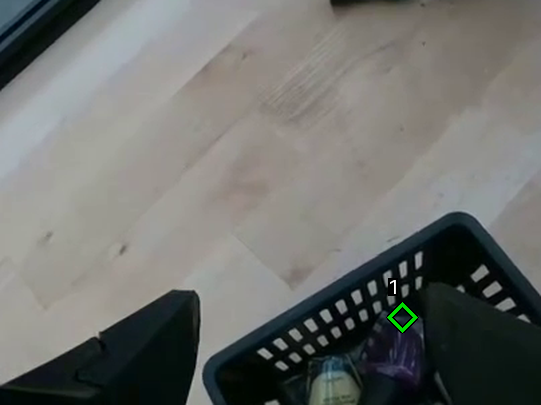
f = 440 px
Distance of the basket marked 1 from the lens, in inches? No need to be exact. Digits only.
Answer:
7
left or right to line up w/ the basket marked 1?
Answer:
right
